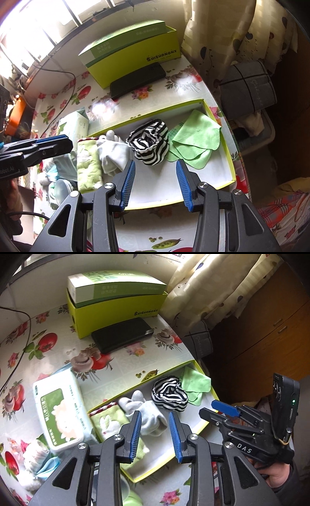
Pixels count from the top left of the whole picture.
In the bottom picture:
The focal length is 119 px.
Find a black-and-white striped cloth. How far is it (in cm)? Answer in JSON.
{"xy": [169, 394], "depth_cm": 24.6}
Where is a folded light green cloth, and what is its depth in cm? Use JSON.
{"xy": [195, 388], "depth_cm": 30.6}
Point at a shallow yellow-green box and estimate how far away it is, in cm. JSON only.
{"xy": [201, 426], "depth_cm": 25.1}
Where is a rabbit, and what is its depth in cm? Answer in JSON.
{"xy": [108, 423], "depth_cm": 17.1}
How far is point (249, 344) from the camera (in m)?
0.623
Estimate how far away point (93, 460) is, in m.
0.064
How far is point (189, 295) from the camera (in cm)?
30.0
